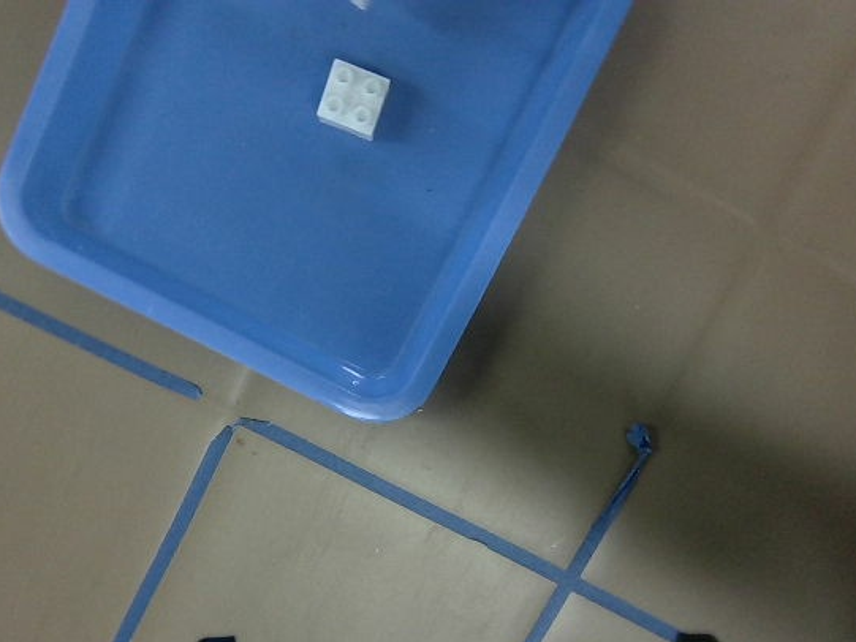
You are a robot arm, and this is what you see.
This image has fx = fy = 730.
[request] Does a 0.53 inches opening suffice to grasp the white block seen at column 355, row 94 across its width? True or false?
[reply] False.
